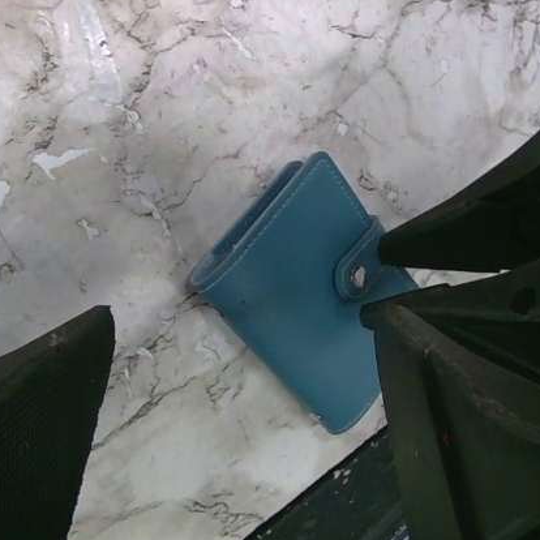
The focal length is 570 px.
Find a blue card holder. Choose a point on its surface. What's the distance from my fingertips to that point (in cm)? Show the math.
Where the fingertips would meet: at (243, 317), depth ≈ 14.9 cm
Blue card holder: at (291, 273), depth ≈ 22.7 cm
Ahead = object depth - fingertip depth = 22.7 - 14.9 = 7.8 cm
Right of the fingertips ≈ 1.5 cm
Down from the fingertips ≈ -0.8 cm
Distance = √(ahead² + right² + down²) = √(7.8² + 1.5² + (-0.8)²) = 8.0 cm
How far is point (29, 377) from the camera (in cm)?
9.6
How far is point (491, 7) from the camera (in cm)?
32.3
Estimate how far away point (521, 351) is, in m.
0.183
